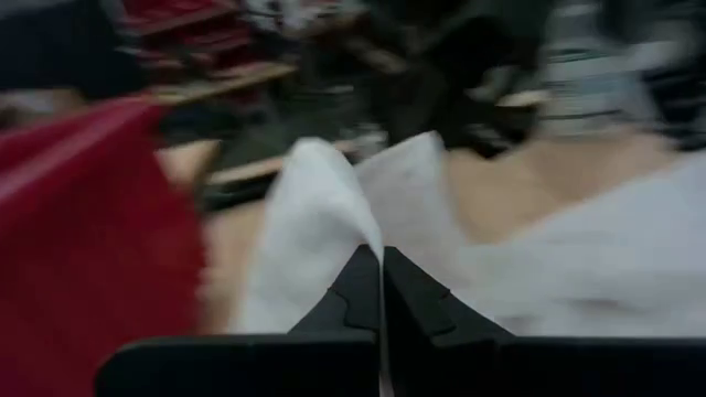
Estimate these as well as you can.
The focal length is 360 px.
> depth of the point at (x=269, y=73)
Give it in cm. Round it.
Its depth is about 260 cm.
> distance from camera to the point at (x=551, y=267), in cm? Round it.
Roughly 34 cm.
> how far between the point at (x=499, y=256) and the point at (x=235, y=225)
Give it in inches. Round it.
17 in or so.
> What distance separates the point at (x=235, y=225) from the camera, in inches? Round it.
Its depth is about 24 in.
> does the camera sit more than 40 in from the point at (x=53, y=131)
No.
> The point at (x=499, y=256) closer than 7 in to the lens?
No.
